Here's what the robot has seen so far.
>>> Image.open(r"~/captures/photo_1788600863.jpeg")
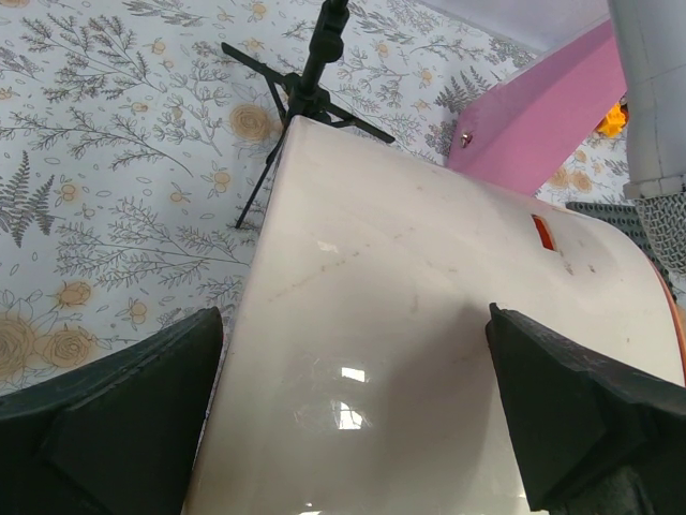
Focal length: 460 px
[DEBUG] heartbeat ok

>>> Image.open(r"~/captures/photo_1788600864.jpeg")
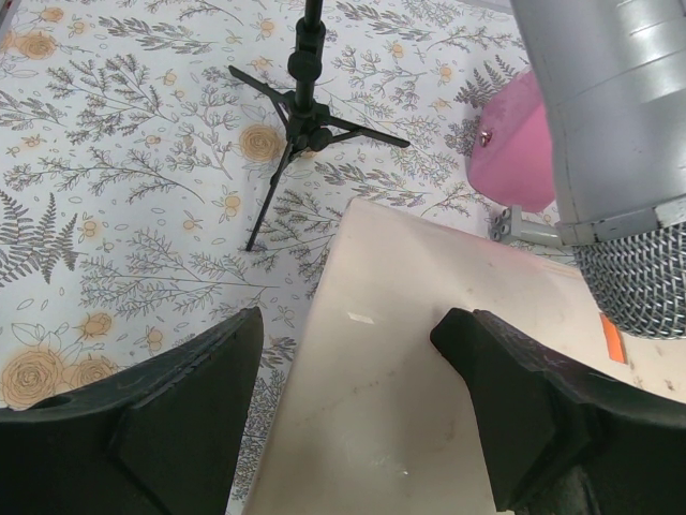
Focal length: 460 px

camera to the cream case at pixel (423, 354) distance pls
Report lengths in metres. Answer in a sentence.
The depth is 0.145 m.

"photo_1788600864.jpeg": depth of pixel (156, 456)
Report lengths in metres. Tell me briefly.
Around 0.075 m.

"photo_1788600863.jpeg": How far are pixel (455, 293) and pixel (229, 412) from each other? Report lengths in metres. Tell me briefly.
Looks like 0.074 m.

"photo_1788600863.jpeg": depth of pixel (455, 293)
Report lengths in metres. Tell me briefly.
Somewhere near 0.143 m.

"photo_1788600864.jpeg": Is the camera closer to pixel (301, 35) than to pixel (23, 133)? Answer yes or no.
Yes.

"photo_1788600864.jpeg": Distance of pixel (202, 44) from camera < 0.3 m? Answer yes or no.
No.

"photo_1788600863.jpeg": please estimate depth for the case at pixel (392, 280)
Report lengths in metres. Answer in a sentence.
I'd say 0.138 m.

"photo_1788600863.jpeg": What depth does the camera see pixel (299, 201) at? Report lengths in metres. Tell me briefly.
Depth: 0.140 m.

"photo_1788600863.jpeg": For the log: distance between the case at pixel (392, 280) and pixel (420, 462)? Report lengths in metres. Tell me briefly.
Around 0.053 m.

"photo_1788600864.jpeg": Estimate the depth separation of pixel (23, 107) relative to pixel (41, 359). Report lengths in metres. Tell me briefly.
Estimated 0.061 m.

